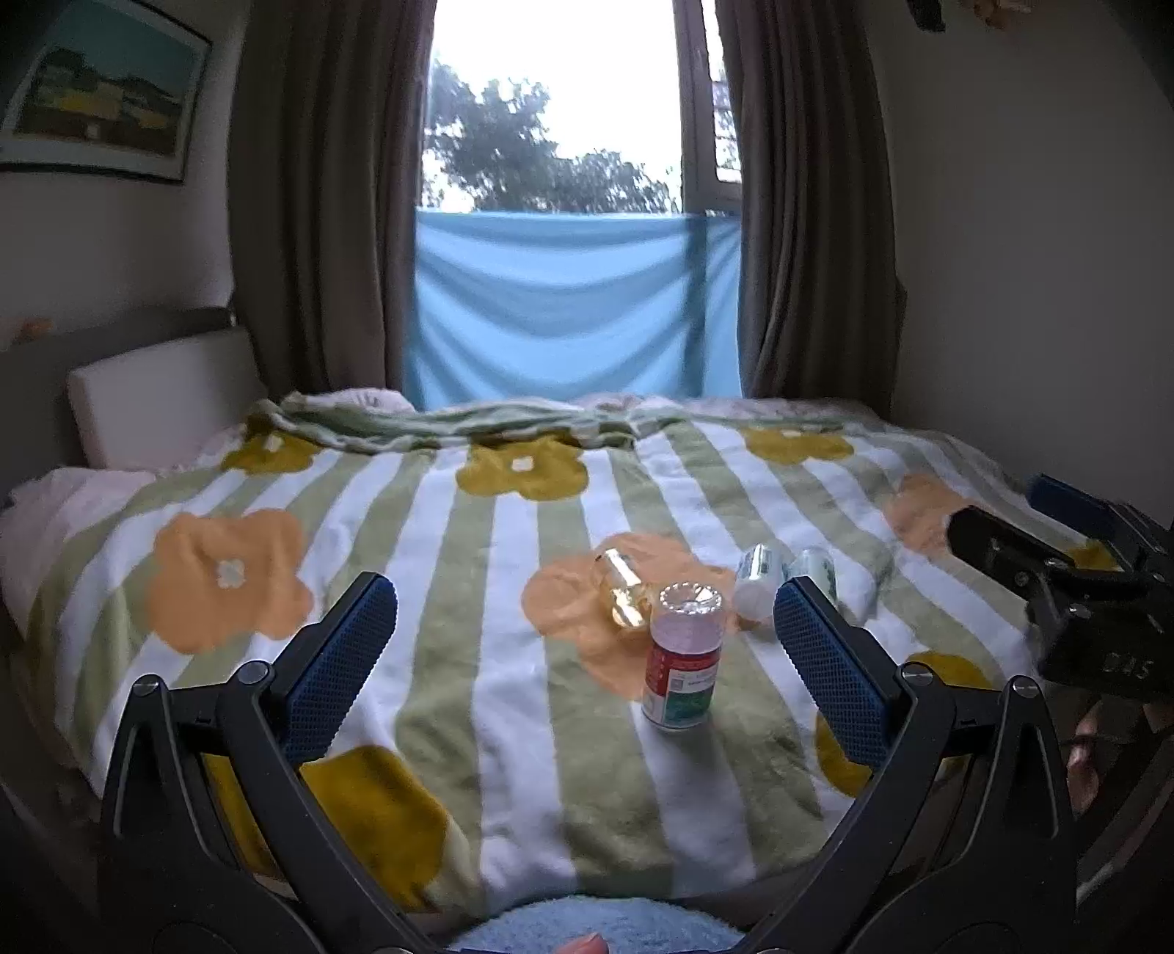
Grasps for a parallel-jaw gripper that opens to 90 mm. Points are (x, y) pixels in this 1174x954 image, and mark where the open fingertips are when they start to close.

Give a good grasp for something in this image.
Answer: [[636, 625], [734, 642]]

